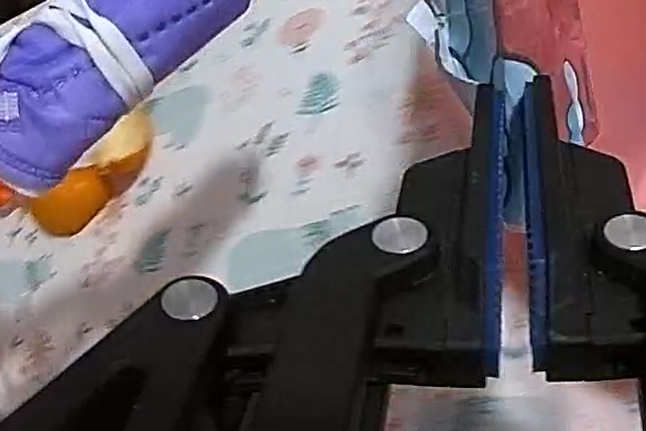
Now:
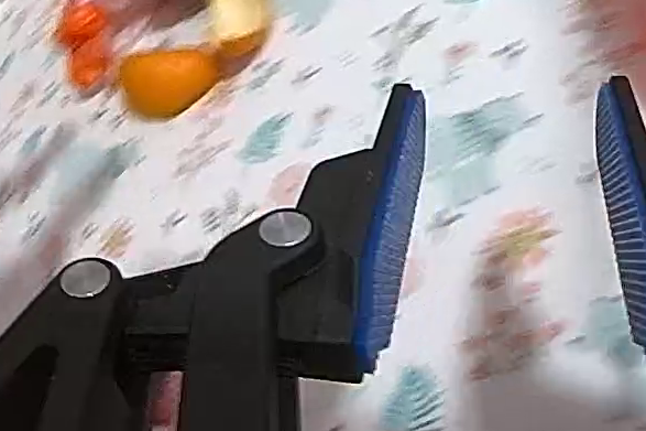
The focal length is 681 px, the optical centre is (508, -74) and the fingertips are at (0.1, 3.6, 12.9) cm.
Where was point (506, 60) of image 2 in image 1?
[348, 170]
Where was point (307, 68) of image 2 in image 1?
[182, 184]
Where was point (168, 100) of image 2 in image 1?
[71, 217]
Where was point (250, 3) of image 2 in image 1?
[131, 124]
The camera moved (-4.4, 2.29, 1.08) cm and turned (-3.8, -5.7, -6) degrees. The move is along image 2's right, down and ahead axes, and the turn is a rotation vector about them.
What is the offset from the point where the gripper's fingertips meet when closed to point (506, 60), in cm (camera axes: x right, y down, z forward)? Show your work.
Same point in image 1: (348, 170)
Lens distortion: too large to triangulate
Depth ~ 24.0 cm
Right of the camera = (x - centre x) * depth / focal length = (506 - 508) * 24.0 / 681 = -0.1 cm
Down from the camera = (y - centre y) * depth / focal length = (60 - (-74)) * 24.0 / 681 = 4.7 cm
Offset = (right, down, depth) - fingertips = (-0.1, 4.7, 24.0) - (0.1, 3.6, 12.9) = (-0.2, 1.1, 11.1) cm
Is that point where the fingertips would close? no
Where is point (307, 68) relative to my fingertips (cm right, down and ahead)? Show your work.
Same point in image 1: (182, 184)
Lens distortion: too large to triangulate
Depth ~ 27.3 cm
Right of the camera ~ -8.4 cm
Down from the camera ~ 6.0 cm
Offset = (right, down, depth) - fingertips = (-8.4, 6.0, 27.3) - (0.1, 3.6, 12.9) = (-8.5, 2.4, 14.4) cm
Is that point where the fingertips would close? no
